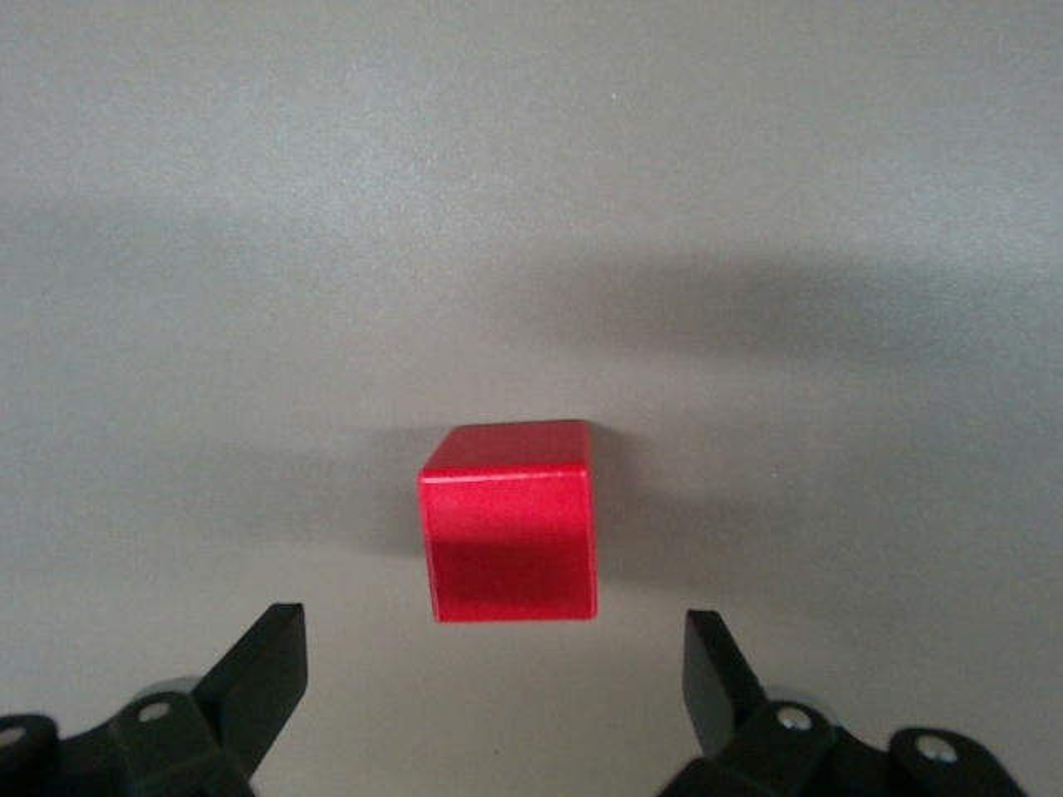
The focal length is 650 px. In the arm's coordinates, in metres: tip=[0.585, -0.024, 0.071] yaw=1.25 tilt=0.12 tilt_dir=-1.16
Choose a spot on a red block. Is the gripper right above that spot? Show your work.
Red block: at (507, 510)
Where the gripper would land: (511, 594)
Error right in the picture ≈ 0.000 m
Error up in the picture ≈ 0.026 m
Picture right, in the arm's axes = (cos(yaw), sin(yaw)) = (cos(1.25), sin(1.25)) = (0.315, 0.949)
Picture up, in the arm's axes = (-sin(yaw), cos(yaw)) = (-0.949, 0.315)
Move = error right × picture right + error up × picture up = 0.000 × (0.315, 0.949) + 0.026 × (-0.949, 0.315) = (-0.025, 0.008) m
New position = tip + move = (0.585, -0.024) + (-0.025, 0.008) = (0.560, -0.016) m
Length of the move = √((-0.025)² + 0.008²) = 0.026 m
Lined up (within 0.02 m)? 0.026 ≥ 0.02, so no
